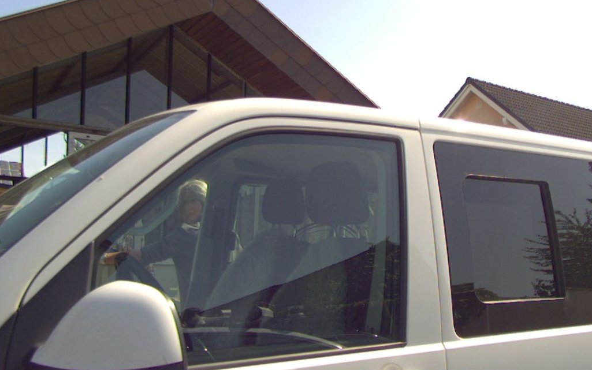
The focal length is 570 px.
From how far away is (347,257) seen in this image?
1.71 meters

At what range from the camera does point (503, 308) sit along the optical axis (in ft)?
5.82

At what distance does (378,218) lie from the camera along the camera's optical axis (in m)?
1.66

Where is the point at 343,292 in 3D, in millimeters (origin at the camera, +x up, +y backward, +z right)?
(-309, -1674, 141)

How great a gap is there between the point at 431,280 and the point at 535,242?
0.72m

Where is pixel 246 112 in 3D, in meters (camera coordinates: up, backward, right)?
(0.16, -1.32, -0.11)

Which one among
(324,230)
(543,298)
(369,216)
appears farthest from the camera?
(543,298)

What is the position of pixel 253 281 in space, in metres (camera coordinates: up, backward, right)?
(-0.42, -2.52, -0.19)

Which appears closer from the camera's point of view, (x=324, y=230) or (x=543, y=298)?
(x=324, y=230)

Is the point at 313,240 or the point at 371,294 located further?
the point at 313,240

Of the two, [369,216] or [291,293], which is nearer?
[369,216]

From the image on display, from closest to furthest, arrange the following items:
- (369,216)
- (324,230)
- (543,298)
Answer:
1. (369,216)
2. (324,230)
3. (543,298)

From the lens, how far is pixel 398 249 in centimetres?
148

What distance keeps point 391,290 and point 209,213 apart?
60.2 inches

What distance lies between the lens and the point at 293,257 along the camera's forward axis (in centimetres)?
183

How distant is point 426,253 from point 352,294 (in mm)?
289

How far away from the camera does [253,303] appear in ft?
7.42

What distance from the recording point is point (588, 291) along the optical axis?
2.09 meters

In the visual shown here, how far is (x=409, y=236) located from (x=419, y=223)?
184 mm

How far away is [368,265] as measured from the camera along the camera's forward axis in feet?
5.27

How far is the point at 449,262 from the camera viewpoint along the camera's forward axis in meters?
1.66

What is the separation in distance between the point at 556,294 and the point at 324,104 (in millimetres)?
1062

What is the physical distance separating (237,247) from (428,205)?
1.33m
